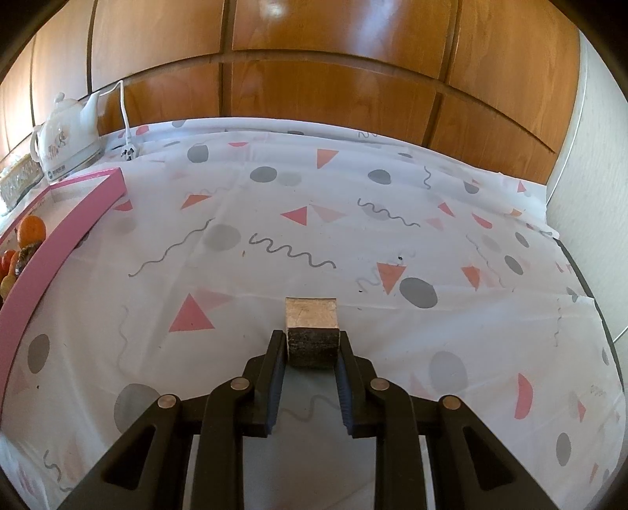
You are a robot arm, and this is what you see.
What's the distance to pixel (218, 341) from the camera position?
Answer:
about 4.6 in
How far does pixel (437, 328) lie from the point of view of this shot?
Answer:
about 5.4 in
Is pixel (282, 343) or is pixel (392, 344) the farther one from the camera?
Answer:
pixel (392, 344)
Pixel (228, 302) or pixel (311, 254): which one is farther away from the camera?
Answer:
pixel (311, 254)
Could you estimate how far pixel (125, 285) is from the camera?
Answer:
about 5.1 in
